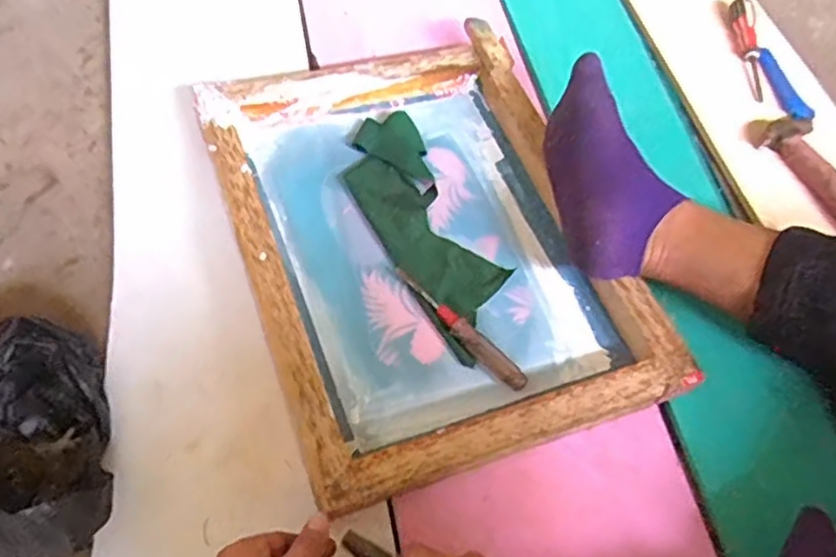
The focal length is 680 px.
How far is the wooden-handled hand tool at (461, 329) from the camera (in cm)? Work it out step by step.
Edges: (395, 270), (523, 387)
Actual span across the line of sight ≈ 17.2 cm
Span in pixels = √((523 − 395)² + (387 − 270)²) = 173 px
Distance from the camera = focal length × actual span ÷ span in pixels = 680 × 17.2 ÷ 173 = 67.6 cm
